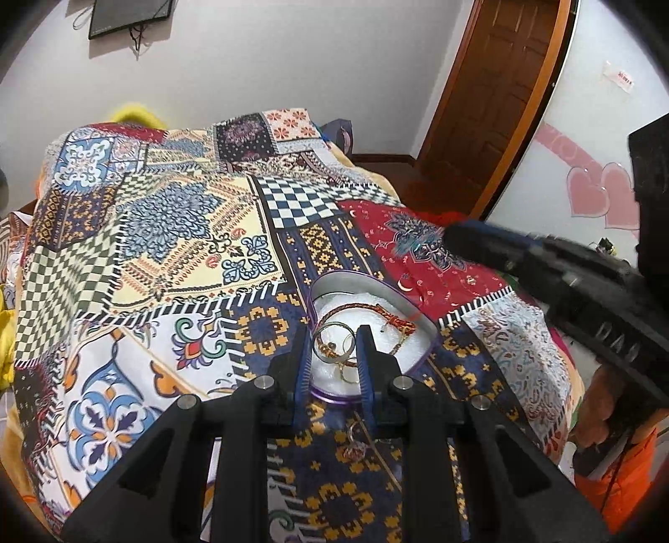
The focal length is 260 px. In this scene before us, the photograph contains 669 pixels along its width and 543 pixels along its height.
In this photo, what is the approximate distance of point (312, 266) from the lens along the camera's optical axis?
0.240m

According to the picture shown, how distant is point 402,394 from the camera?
7.2 cm

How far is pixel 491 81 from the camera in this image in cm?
116.4

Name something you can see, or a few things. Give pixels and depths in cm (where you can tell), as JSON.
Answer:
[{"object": "ring", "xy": [330, 345]}, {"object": "box", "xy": [424, 326], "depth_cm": 17.6}]

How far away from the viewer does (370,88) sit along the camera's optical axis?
136.8 cm

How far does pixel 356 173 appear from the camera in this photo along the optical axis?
1.667 feet

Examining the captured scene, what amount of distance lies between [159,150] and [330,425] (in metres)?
0.529

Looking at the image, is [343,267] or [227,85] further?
[227,85]

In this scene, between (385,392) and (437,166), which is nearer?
(385,392)

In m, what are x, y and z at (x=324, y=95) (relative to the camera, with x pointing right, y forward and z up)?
(-0.064, 1.274, 1.035)

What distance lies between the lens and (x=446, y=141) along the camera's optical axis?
1.702 m

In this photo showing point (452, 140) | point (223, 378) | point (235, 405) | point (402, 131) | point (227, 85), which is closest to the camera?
point (235, 405)

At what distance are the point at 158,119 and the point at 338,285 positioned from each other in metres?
1.316

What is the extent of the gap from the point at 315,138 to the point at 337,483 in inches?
27.22

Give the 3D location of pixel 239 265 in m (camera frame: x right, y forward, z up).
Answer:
(-0.088, 0.225, 0.004)

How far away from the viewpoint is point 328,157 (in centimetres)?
58.3

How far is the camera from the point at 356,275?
0.660ft

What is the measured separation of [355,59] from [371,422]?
1696mm
